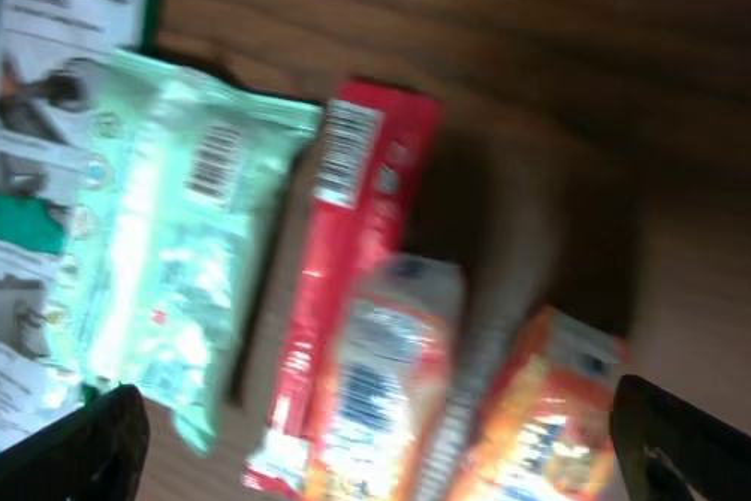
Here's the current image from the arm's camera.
Query: Turn the image upside down: which of the wipes pack at (180, 237) or the orange packs at (382, 385) would now appear higher?
Result: the orange packs
Query: Suppose someone exchanges the positions of the wipes pack at (180, 237) and the orange packs at (382, 385); where would the wipes pack at (180, 237) sit relative to the orange packs at (382, 385) in the photo, left or right?
Result: right
Query: Compared with panning left, does panning the camera right carry more or less chance of the wipes pack at (180, 237) blocking the middle of the view?
Result: less
